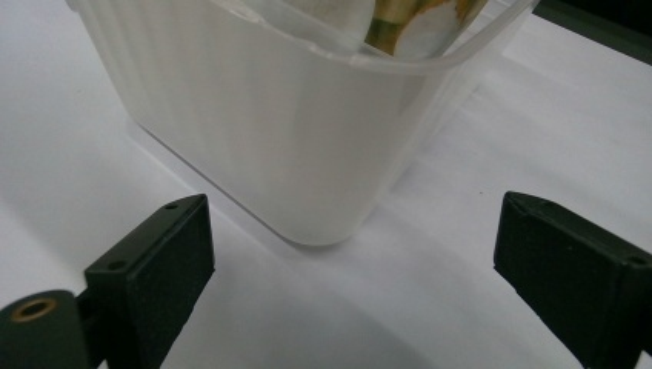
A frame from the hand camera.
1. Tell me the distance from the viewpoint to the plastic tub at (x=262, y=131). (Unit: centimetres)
around 9.3 centimetres
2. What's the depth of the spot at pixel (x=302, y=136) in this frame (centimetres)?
around 8.6 centimetres
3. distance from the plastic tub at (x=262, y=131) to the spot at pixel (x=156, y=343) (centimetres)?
around 5.6 centimetres
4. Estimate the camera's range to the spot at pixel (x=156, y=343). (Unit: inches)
around 2.6 inches
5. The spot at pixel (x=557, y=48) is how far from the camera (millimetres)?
around 328 millimetres
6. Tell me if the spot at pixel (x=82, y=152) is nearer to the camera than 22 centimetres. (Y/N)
Y
